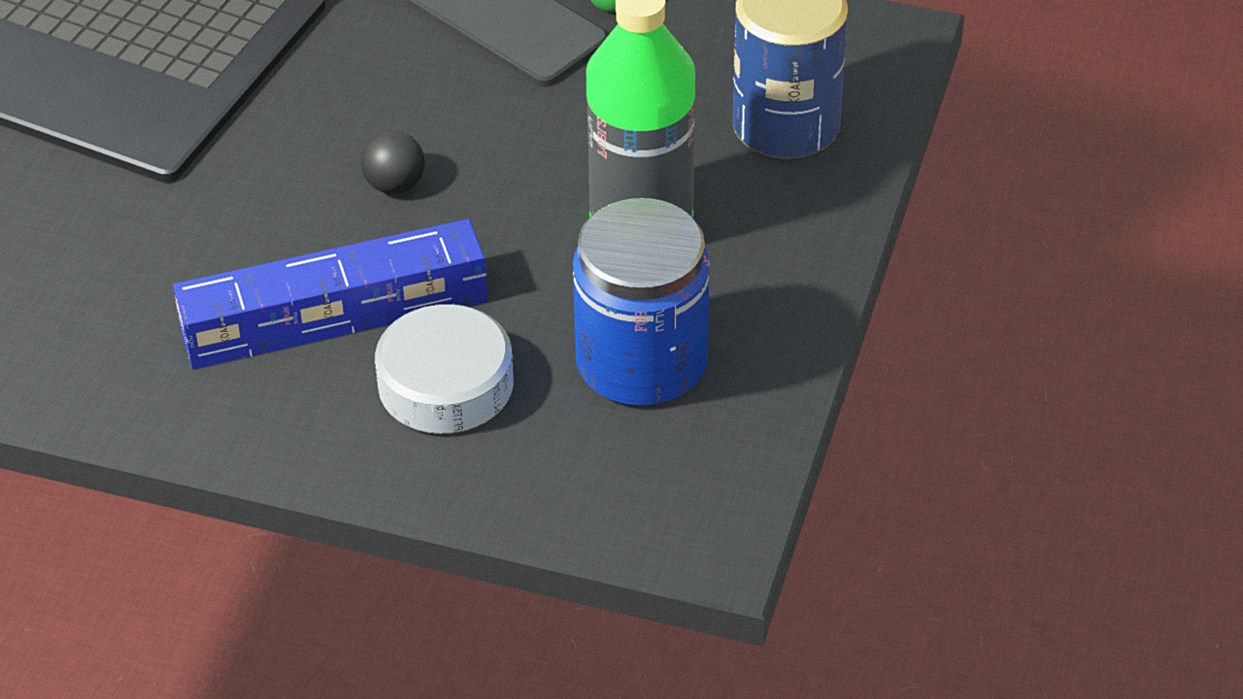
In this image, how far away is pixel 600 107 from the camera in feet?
5.68

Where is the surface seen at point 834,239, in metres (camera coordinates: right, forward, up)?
(0.141, 1.825, 0.073)

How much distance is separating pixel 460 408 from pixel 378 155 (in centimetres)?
22.3

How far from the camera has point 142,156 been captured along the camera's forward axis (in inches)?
73.55

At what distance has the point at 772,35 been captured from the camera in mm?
1800

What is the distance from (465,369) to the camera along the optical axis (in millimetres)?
1701

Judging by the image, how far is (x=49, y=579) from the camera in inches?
111.71

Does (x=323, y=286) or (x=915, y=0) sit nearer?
(x=323, y=286)

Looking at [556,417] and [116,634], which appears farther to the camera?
[116,634]

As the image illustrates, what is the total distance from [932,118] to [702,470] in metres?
0.37

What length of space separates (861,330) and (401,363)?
0.990 feet

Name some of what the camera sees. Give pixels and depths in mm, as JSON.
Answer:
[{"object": "can", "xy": [444, 369], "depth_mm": 1701}, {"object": "box", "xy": [329, 293], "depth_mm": 1738}]

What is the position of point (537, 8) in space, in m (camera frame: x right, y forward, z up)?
(-0.060, 1.976, 0.245)

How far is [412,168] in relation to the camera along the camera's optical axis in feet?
6.01

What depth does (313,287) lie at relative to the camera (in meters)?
1.74

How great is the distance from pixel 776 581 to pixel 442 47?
1.736 feet

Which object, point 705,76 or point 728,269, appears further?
point 705,76

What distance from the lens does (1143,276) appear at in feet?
10.24
